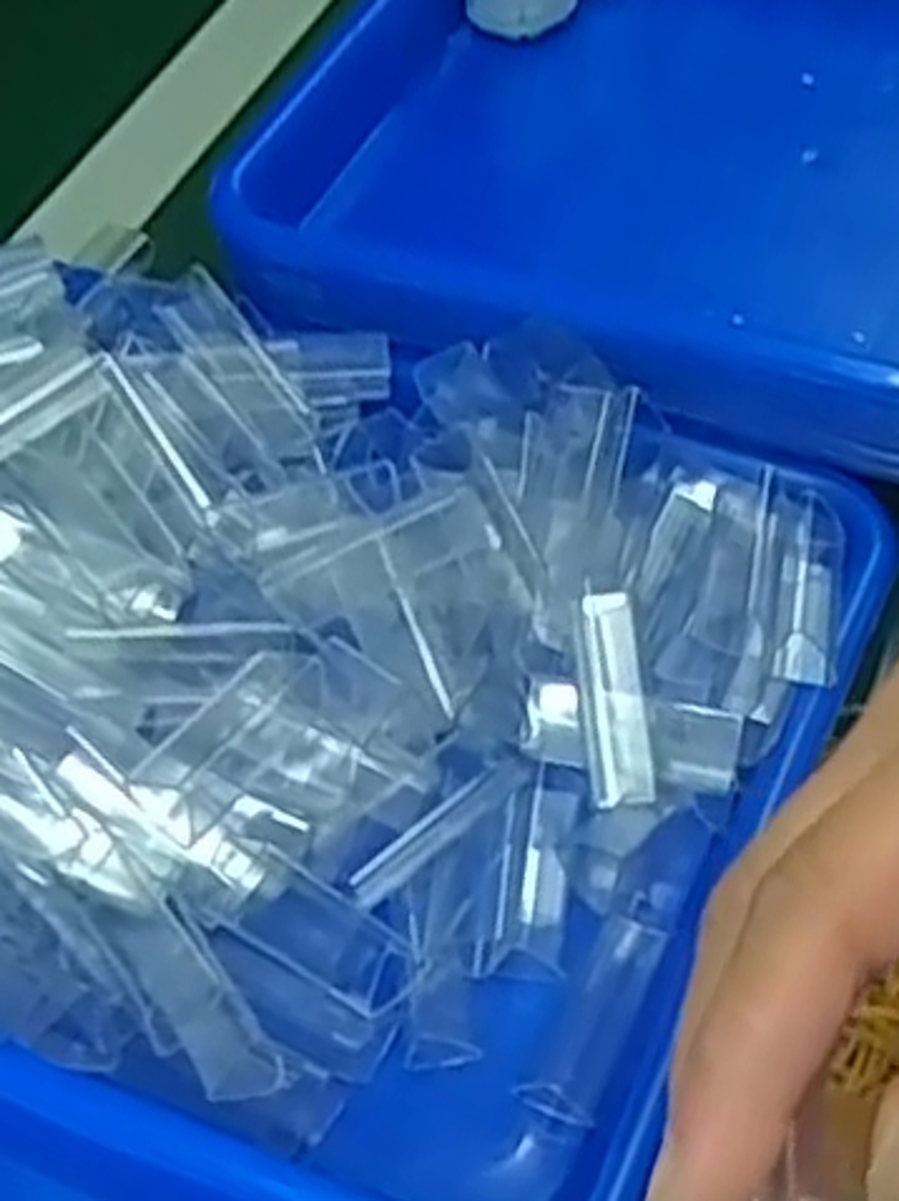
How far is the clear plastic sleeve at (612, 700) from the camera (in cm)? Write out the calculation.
Opposite edges: (600, 592), (627, 807)
True size ~ 5.4 cm
Size in pixels = sqrt((627 - 600)**2 + (807 - 592)**2) = 217 px
Focal length ~ 1540 px
Depth = focal length * true size / size in pixels = 1540 * 5.4 / 217 = 38.3 cm
